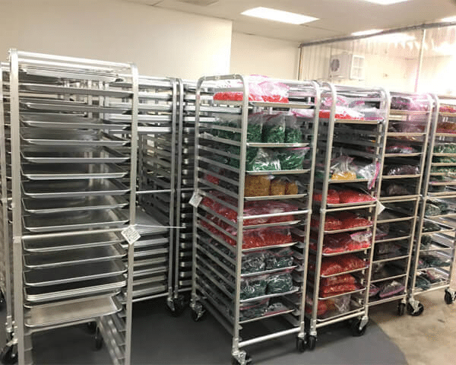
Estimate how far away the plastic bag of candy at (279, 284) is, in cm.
263.3
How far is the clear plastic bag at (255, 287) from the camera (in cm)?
258.0
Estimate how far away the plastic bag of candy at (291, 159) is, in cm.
250.4
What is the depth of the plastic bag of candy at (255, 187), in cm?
243.0
